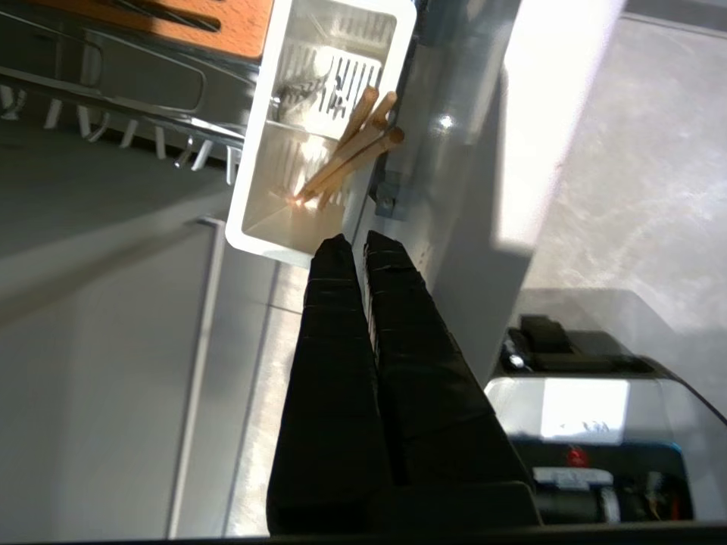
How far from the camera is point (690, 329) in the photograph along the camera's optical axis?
0.91m

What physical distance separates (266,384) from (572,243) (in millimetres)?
626

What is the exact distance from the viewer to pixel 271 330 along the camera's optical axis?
0.94 m

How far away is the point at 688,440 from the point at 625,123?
47.2cm

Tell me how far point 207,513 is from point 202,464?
18.9 centimetres

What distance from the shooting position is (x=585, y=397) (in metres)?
0.66

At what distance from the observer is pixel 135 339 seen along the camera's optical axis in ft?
1.10

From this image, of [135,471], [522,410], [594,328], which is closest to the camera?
[135,471]

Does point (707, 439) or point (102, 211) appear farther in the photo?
point (707, 439)

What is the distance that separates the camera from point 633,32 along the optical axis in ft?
2.48

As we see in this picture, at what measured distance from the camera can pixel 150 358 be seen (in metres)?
0.37

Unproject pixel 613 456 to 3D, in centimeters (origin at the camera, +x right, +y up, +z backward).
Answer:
(34.2, -25.4, -70.1)

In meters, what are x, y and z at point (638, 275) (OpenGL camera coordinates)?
(0.471, -0.006, -0.889)

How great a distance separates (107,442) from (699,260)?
93.5 centimetres

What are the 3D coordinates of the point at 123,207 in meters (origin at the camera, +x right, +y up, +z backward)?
(-0.159, 0.043, -0.311)

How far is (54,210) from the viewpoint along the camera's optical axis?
0.26 m

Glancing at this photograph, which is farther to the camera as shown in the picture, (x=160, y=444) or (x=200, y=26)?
(x=160, y=444)

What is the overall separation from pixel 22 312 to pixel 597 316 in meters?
0.91

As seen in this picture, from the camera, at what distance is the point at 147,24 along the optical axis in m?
0.28

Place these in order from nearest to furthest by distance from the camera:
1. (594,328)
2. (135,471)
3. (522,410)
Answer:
(135,471)
(522,410)
(594,328)

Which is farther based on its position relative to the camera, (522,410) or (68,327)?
(522,410)

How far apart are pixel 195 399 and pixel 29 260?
1.118 ft

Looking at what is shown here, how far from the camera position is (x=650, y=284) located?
89.2 cm
